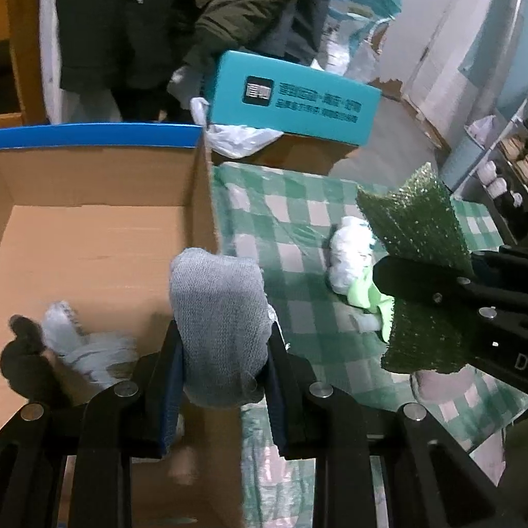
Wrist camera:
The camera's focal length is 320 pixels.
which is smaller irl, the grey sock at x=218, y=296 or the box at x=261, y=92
grey sock
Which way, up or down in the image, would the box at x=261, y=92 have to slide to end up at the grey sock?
down
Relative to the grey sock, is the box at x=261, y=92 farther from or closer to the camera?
farther
